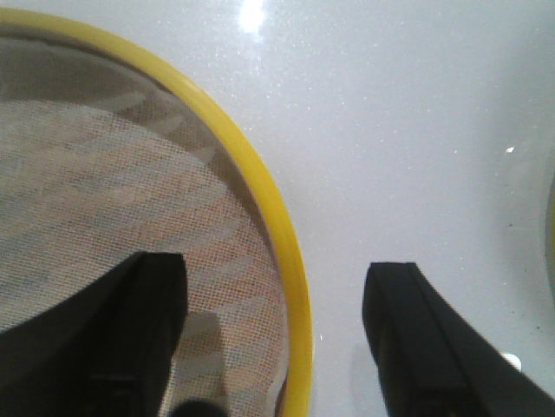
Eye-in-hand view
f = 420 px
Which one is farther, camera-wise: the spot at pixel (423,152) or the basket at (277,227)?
the spot at pixel (423,152)

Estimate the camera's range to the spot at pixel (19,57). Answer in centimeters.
approximately 16.2 cm

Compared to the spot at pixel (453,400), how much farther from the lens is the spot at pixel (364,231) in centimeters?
approximately 12.2 cm

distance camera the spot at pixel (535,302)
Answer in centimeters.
approximately 18.8 cm

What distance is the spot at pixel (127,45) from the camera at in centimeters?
approximately 15.8 cm

